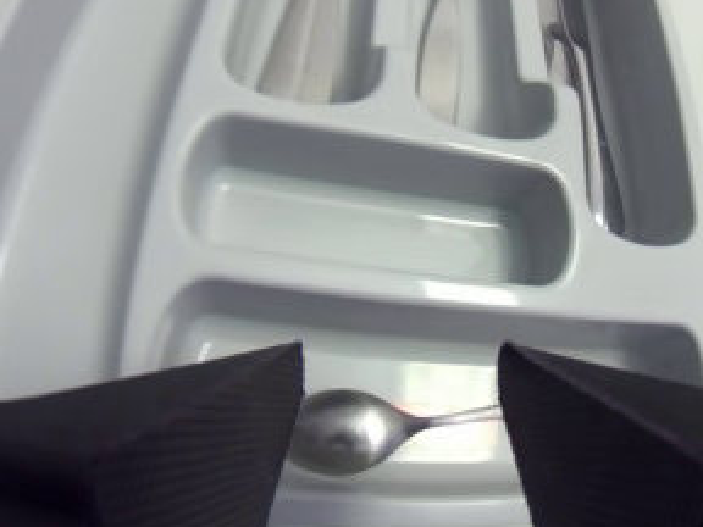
From the camera's point of view, is the knife at [565, 45] more than 58 centimeters away?
Answer: Nope
How far is the grey drawer organizer at [67, 167] from where the picture was taken, in centimeters? Leave out the unit.
Answer: 19.3
What's the length of the vector from the small spoon at [352, 433] to the knife at [565, 45], in centimeters? Leave out the unit.
Answer: 21.4
